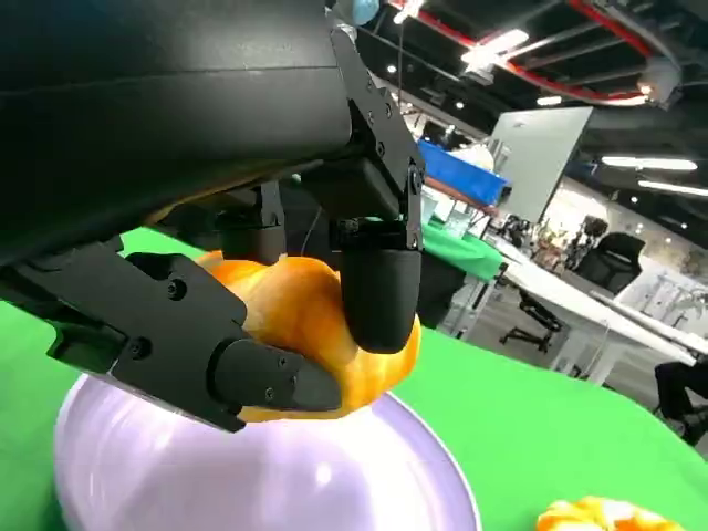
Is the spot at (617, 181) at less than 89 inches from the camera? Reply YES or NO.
NO.
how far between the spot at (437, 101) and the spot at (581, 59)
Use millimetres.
1864 millimetres
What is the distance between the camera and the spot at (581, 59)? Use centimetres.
524.3 centimetres.
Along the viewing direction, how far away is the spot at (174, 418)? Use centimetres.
Estimated at 21.7 centimetres.
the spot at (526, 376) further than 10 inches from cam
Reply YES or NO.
YES.
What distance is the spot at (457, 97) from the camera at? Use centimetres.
About 619.3 centimetres from the camera.
